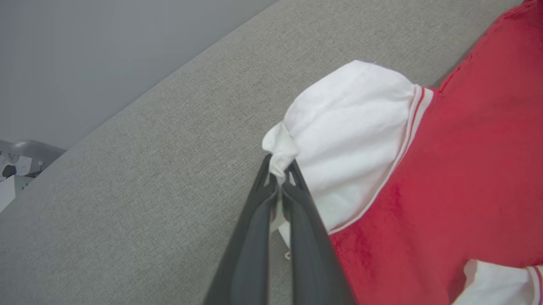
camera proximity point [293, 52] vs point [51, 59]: point [293, 52]
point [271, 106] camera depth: 8 inches
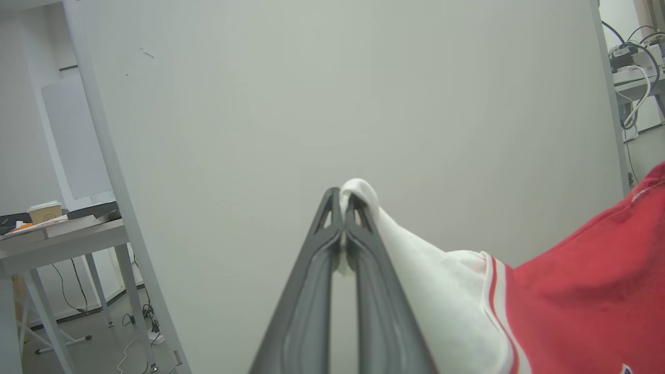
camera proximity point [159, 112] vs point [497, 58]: point [159, 112]
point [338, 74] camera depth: 19 inches
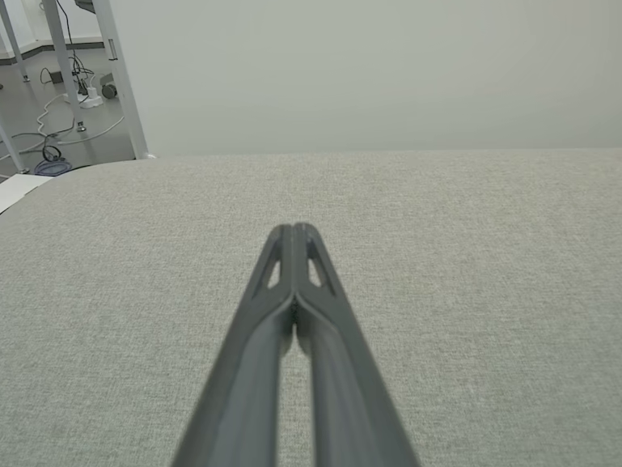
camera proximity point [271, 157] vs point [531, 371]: point [531, 371]
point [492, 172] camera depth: 16 inches
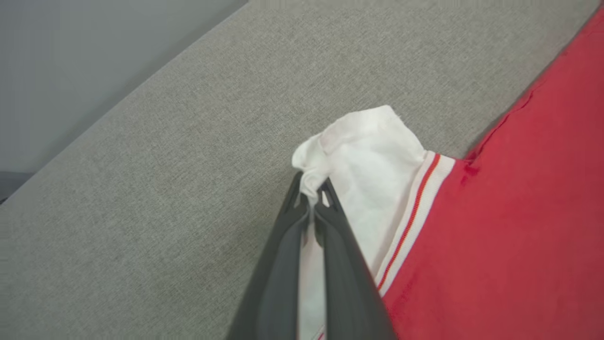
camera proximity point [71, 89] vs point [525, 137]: point [525, 137]
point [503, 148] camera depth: 6 inches
